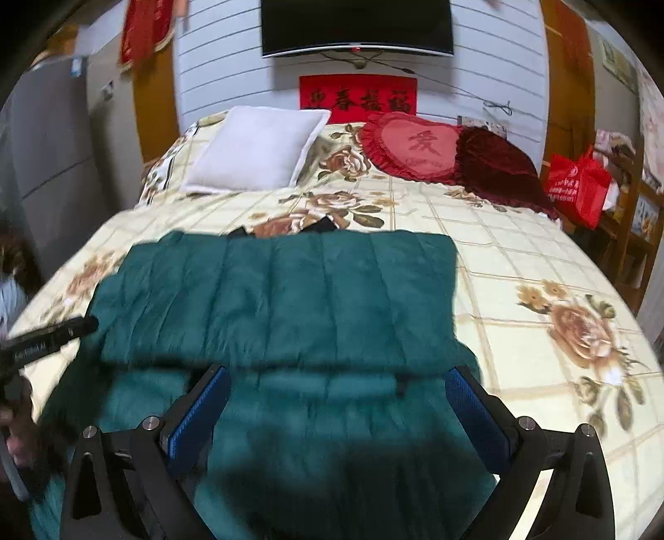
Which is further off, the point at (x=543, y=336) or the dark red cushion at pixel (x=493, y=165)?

the dark red cushion at pixel (x=493, y=165)

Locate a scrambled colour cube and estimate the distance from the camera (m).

I don't see any scrambled colour cube in this image.

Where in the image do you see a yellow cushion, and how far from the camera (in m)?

I'd need a view that shows the yellow cushion, and this one doesn't.

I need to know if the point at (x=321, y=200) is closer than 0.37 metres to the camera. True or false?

false

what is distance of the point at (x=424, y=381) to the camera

roughly 0.187 metres

